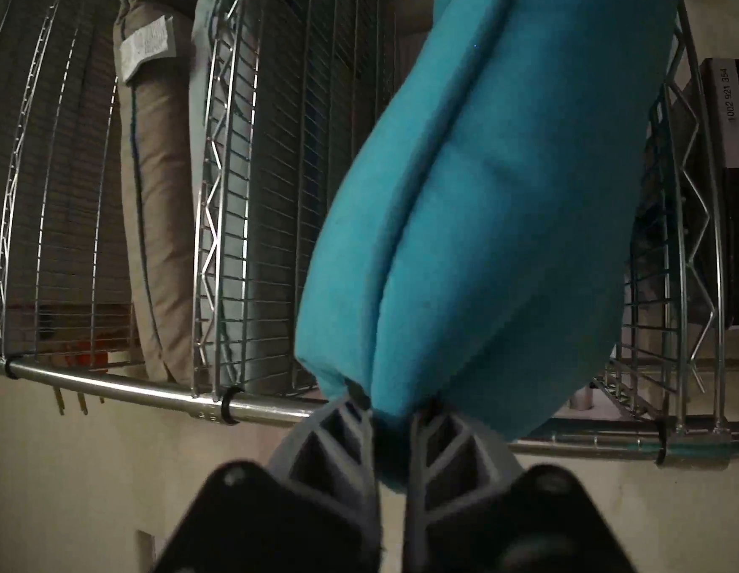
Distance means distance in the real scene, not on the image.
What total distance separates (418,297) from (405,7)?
1003 mm

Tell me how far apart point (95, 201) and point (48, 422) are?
1.029 metres

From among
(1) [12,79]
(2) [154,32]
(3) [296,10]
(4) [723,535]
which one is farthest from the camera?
(1) [12,79]

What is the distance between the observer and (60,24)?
0.533 m

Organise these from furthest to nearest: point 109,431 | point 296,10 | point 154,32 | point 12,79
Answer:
1. point 109,431
2. point 12,79
3. point 296,10
4. point 154,32

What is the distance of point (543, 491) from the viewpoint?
2.71 inches

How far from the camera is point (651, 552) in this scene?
24.08 inches

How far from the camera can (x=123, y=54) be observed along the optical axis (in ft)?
1.435

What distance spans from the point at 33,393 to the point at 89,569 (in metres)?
0.615

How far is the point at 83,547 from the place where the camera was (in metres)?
1.148

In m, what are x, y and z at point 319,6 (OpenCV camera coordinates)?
(-0.073, -0.397, 0.548)

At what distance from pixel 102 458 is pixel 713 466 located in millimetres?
1397

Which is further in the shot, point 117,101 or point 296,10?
point 117,101

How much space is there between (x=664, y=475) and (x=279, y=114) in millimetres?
818

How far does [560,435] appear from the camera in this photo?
0.244 meters

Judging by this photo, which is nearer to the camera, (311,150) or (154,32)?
(154,32)

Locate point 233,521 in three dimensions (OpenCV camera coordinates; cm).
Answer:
(-2.3, 4.0, 6.6)

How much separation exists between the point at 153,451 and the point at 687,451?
1170mm

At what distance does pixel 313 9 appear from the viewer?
52.4 centimetres

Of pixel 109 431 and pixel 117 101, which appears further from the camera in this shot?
pixel 109 431

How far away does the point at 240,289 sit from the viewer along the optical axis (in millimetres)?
405

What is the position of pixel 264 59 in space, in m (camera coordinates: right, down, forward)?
(-0.115, -0.245, 0.429)

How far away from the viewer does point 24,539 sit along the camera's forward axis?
1.309m
